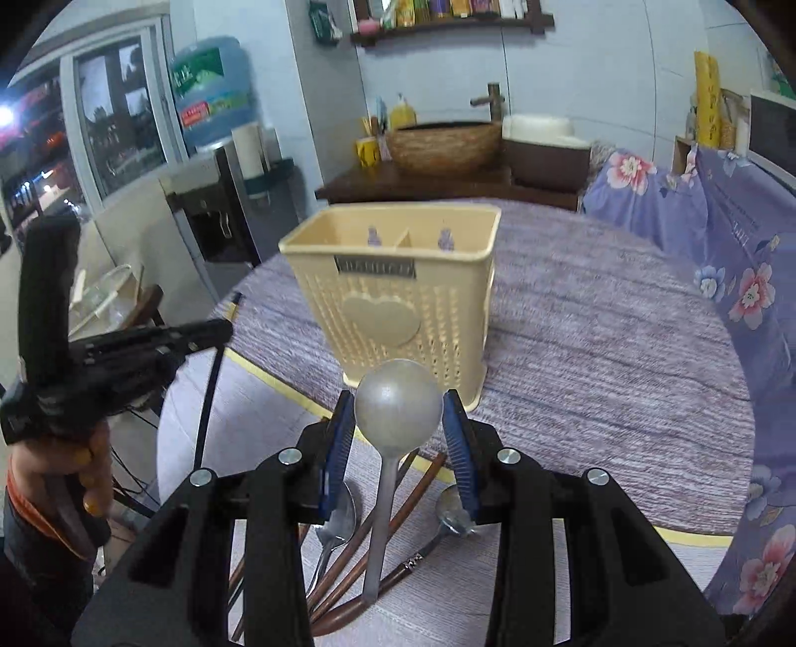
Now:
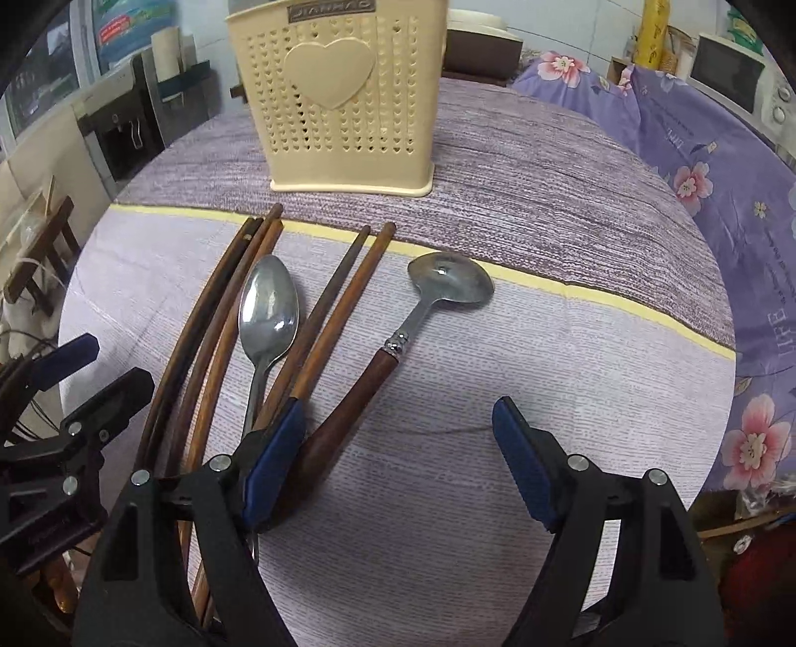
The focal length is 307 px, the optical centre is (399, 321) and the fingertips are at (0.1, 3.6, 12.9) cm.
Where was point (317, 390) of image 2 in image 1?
[358, 580]
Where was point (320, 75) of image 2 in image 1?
[374, 323]
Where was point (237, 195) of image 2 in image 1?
[314, 378]
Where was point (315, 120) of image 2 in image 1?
[376, 349]
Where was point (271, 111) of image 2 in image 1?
[337, 333]
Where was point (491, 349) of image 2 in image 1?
[480, 564]
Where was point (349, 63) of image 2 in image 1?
[398, 321]
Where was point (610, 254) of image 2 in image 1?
[624, 467]
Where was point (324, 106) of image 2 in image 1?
[381, 342]
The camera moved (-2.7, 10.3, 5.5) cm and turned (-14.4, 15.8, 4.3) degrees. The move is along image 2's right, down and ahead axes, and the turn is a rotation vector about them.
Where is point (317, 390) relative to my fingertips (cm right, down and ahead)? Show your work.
Same point in image 1: (358, 580)
Lens distortion: too large to triangulate
Depth by eye ≈ 13.0 cm
Right of the camera ≈ -3.6 cm
Down from the camera ≈ 3.1 cm
From the fingertips = (right, down, depth) − fingertips = (-3.6, 3.1, 13.0) − (0.1, 3.6, 12.9) = (-3.7, -0.5, 0.1) cm
Between the fingers? maybe
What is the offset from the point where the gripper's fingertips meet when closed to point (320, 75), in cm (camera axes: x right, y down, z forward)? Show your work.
Same point in image 1: (374, 323)
Lens distortion: too large to triangulate
Depth by eye ≈ 13.7 cm
Right of the camera ≈ -4.8 cm
Down from the camera ≈ -14.9 cm
From the fingertips = (right, down, depth) − fingertips = (-4.8, -14.9, 13.7) − (0.1, 3.6, 12.9) = (-4.9, -18.5, 0.8) cm
Between the fingers? no
